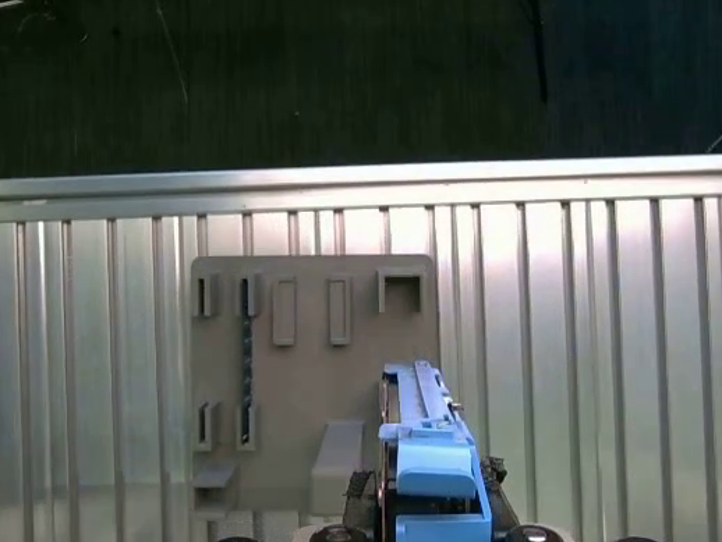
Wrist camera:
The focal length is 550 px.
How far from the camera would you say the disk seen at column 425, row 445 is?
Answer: 13.1 cm
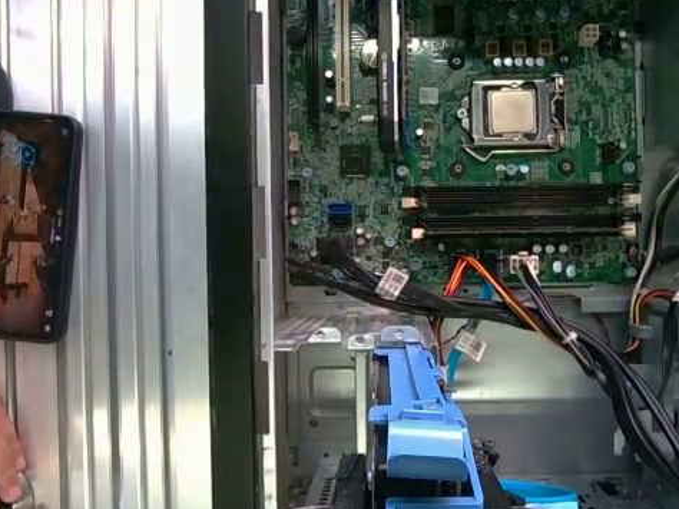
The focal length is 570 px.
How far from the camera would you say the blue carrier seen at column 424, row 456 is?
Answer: 12.0 cm
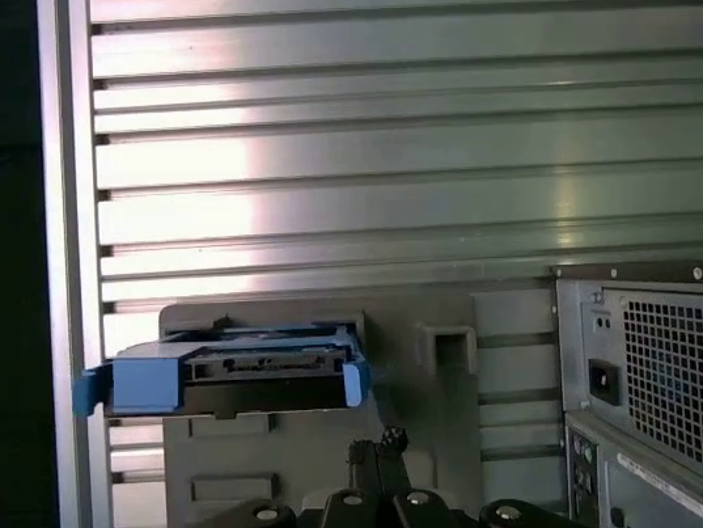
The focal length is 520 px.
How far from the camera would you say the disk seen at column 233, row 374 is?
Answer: 21.0 cm
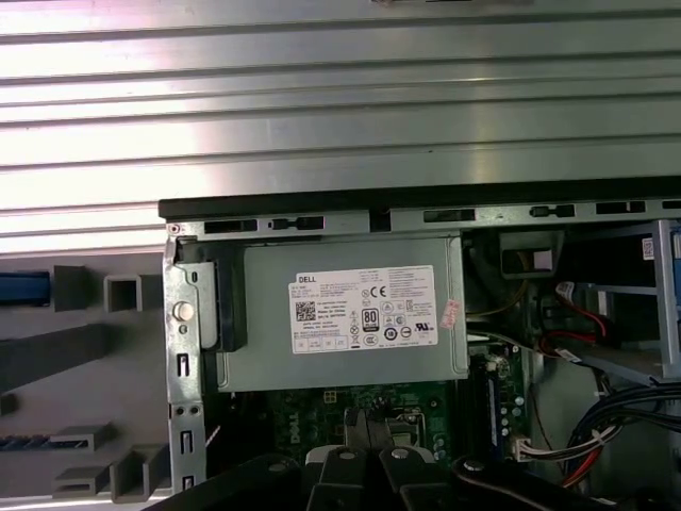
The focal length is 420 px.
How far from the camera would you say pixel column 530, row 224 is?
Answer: 21.7 cm
